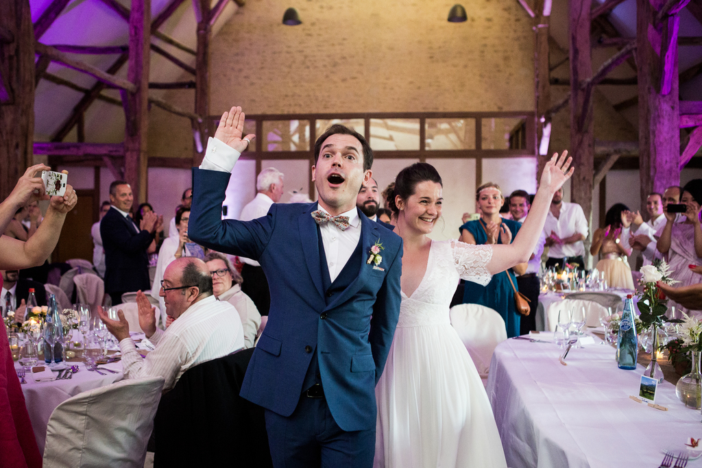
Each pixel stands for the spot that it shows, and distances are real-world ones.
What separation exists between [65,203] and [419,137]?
962cm

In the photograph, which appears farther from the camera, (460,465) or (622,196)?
(622,196)

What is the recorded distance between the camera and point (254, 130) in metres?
11.5

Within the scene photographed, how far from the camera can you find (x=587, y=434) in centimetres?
162

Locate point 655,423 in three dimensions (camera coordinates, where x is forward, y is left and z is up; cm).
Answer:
(169, -92, -58)

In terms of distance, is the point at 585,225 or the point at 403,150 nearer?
the point at 585,225

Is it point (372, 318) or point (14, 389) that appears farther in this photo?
point (14, 389)

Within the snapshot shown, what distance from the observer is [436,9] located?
11.8 meters

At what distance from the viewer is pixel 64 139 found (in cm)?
1144

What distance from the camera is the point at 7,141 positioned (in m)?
5.81

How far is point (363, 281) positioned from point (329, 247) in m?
0.16

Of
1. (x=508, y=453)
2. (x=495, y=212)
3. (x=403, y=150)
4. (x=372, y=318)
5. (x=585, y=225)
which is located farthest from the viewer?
(x=403, y=150)

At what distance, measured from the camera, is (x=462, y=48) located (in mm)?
11758

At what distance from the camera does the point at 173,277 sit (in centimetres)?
253

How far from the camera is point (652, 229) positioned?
18.5 ft

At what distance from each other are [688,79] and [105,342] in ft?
35.9

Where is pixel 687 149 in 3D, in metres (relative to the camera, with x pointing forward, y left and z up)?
(6.66, -4.01, 1.01)

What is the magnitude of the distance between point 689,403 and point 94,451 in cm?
204

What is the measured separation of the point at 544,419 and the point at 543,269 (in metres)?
4.92

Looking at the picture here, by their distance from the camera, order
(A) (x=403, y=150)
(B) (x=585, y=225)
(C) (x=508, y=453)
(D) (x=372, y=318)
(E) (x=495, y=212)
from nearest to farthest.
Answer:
(D) (x=372, y=318)
(C) (x=508, y=453)
(E) (x=495, y=212)
(B) (x=585, y=225)
(A) (x=403, y=150)

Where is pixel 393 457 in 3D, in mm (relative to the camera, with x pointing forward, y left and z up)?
(2014, -152, -806)

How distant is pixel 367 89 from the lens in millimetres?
11805

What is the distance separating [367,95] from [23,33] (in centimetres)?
707
